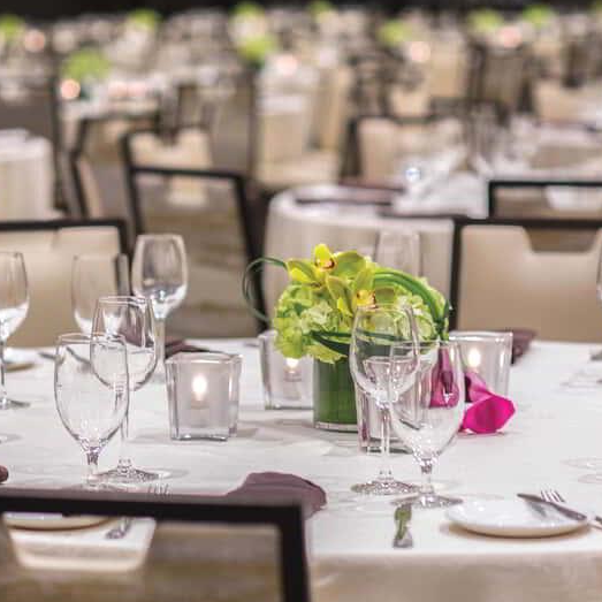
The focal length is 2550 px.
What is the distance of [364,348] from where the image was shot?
3.50 m

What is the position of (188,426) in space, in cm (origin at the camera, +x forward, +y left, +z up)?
(390, 17, -19)

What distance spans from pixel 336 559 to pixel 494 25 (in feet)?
94.4

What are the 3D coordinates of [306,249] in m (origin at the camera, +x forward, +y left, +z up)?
(7.98, -0.02, 0.16)

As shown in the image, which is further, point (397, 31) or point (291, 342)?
point (397, 31)

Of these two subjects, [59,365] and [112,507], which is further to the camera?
[59,365]

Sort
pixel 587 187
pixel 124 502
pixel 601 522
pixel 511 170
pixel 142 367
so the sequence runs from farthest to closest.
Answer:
pixel 511 170 > pixel 587 187 > pixel 142 367 > pixel 601 522 > pixel 124 502

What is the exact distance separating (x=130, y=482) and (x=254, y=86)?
11.9 meters

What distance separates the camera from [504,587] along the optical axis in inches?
119

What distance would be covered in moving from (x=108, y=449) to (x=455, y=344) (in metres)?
0.63

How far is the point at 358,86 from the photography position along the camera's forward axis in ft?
49.9

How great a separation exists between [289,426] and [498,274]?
2.02 meters

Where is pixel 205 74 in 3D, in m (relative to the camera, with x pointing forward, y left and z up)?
(21.06, 0.79, 1.87)

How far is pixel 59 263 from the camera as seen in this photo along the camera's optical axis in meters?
5.91

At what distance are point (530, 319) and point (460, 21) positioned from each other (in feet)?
115

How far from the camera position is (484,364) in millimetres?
4186

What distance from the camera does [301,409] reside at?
13.7ft

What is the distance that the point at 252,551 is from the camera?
2.48 meters

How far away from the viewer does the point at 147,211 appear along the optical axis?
27.3 ft

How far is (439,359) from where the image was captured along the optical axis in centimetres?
324

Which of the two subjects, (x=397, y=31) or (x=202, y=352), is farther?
(x=397, y=31)

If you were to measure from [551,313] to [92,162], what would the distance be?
5069 millimetres

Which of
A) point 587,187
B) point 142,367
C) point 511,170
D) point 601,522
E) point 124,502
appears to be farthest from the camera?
point 511,170
